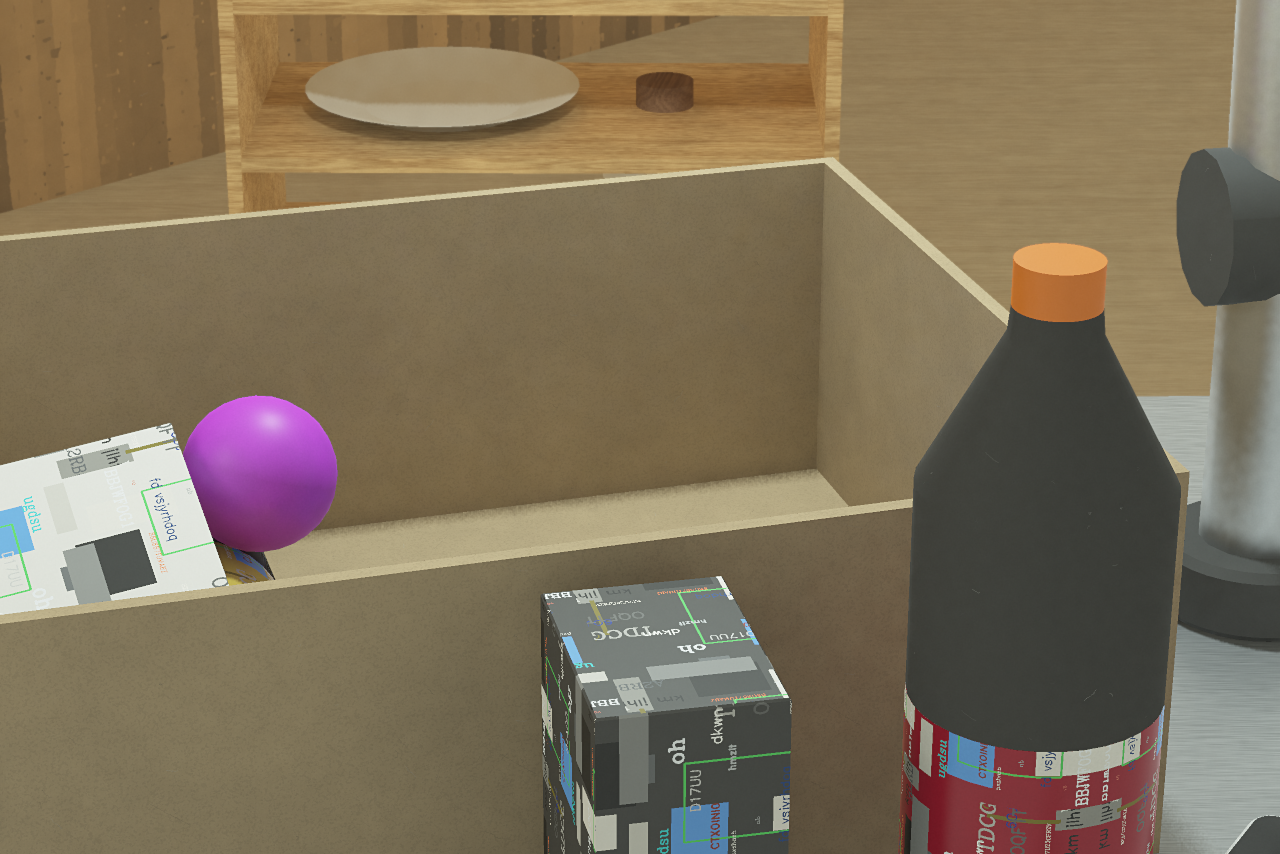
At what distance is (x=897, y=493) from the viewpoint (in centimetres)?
145.8

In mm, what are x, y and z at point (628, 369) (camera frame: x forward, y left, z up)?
(1518, 6, 29)

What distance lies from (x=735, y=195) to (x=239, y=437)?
34.0cm

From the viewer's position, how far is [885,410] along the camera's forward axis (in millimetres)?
1461

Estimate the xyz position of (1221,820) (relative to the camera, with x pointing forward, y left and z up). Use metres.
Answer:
(1.252, -0.241, -0.163)

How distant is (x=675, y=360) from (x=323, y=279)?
188mm

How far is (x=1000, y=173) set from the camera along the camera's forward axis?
4.359m

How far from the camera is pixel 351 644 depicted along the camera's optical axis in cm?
108.5

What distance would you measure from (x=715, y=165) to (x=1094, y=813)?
1637 millimetres

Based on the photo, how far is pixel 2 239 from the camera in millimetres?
1400

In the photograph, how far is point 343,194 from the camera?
427.1cm

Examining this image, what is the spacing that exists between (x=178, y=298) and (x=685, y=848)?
0.523 metres

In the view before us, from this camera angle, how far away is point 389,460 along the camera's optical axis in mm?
1499

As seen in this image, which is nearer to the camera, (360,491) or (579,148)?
(360,491)

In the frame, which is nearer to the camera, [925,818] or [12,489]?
[925,818]

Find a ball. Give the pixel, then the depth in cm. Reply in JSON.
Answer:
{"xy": [261, 472], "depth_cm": 125.9}

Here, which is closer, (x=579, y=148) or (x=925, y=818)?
(x=925, y=818)

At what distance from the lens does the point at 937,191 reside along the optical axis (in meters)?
4.286
